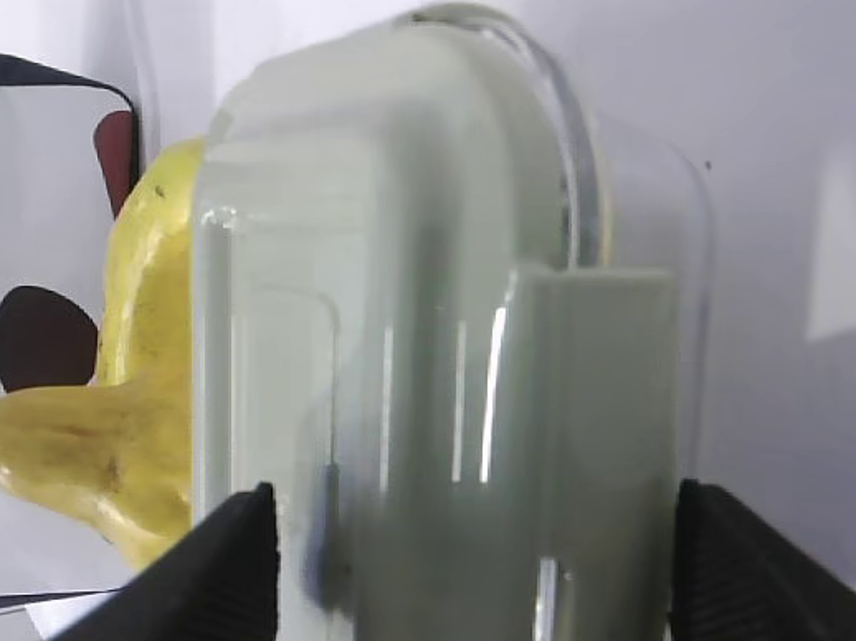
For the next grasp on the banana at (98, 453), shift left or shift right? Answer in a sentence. Relative to the gripper, the banana at (98, 453) is on the left.
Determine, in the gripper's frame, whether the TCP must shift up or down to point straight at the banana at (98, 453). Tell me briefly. It's down.
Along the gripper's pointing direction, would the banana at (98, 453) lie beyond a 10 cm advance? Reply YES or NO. NO
